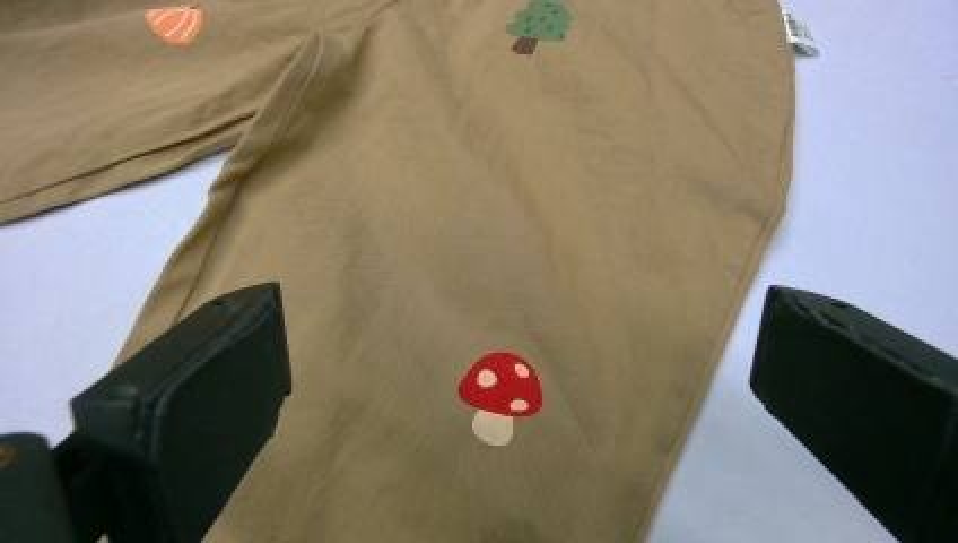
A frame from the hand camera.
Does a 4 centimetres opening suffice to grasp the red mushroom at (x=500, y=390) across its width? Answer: yes
